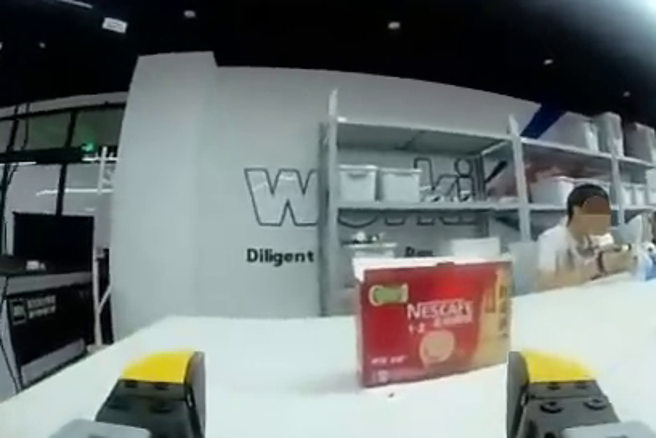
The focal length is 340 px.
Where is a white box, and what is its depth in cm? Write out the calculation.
Location: (398, 182)
Edge pixels: (379, 185), (421, 185)
Apparent span = 421 - 379 = 42 px
Real span ≈ 29.1 cm
Depth = focal length · real span / apparent span = 340 · 29.1 / 42 = 235.6 cm
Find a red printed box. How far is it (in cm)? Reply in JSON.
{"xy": [430, 321], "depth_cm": 44.5}
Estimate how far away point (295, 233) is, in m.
2.580
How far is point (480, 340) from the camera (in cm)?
46.0
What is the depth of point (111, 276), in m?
1.914
